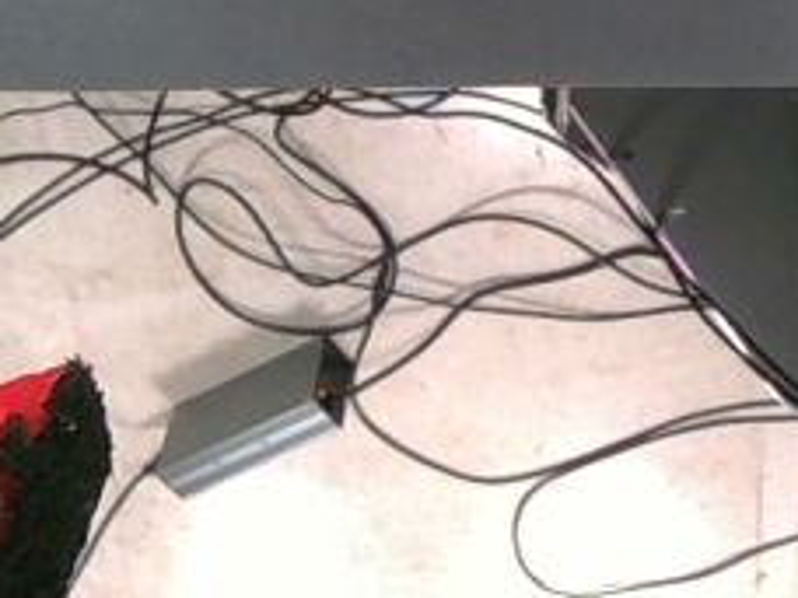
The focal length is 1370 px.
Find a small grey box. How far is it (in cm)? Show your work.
Position in the image: (285, 400)
Edge pixels: (158, 458), (353, 371)
Size in pixels = √((353 - 158)² + (458 - 371)²) = 214 px
True size ≈ 23.7 cm
Distance from the camera = focal length × true size / size in pixels = 1370 × 23.7 / 214 = 151.7 cm
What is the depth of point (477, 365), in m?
1.50
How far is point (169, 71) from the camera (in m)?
0.25
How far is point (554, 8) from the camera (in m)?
0.24
